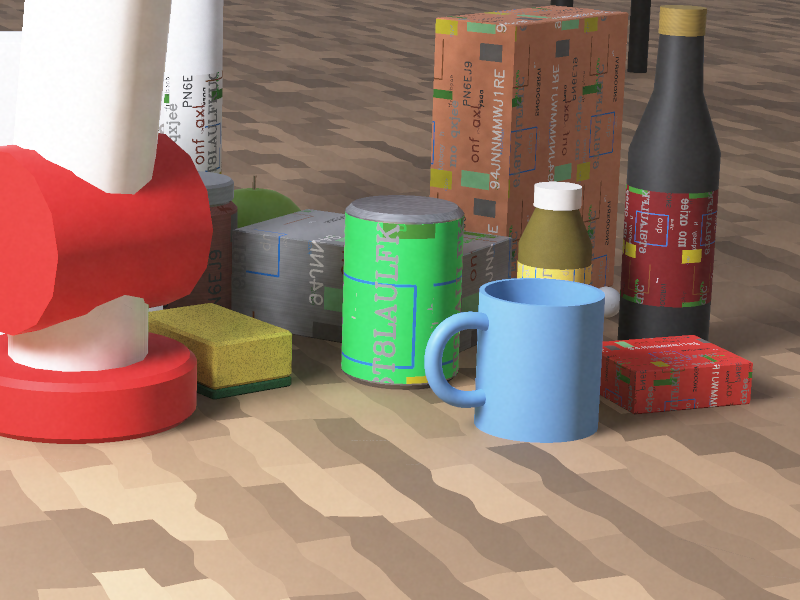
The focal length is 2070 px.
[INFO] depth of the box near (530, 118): 1.45 m
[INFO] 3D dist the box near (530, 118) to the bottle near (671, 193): 0.16 m
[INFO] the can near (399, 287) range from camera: 1.26 m
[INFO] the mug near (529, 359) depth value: 1.17 m
